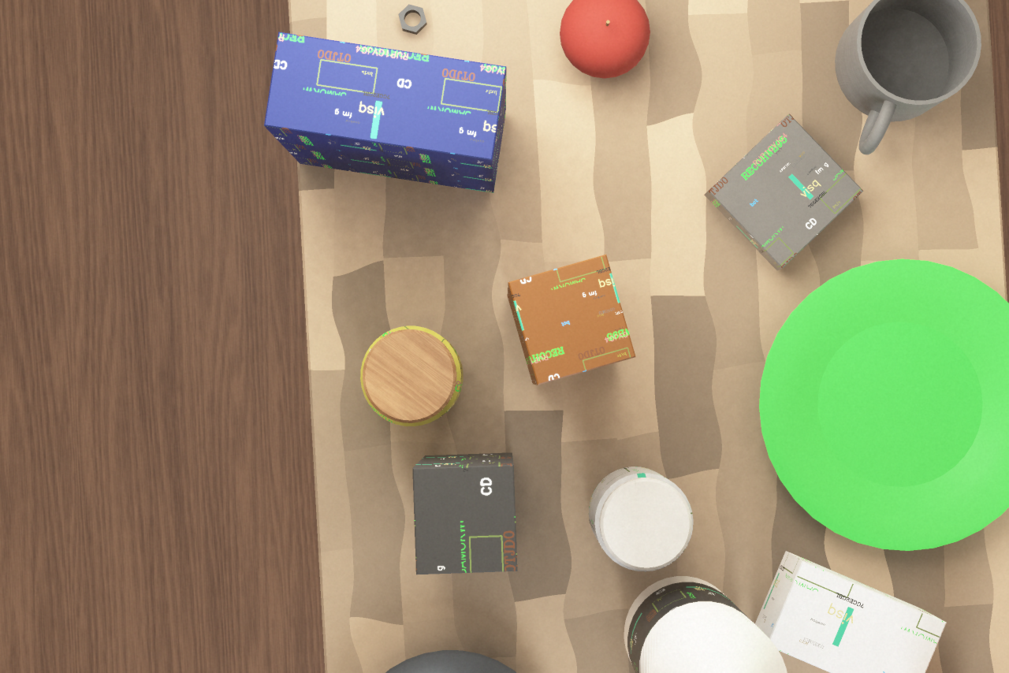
whats closer to the camera the box near 570,320 or point 601,457 box near 570,320
The box near 570,320 from the jar near 411,376, distance? (in metres) Number only. 0.15
Depth to the mug near 905,60, please. (in metres) Number only. 1.38
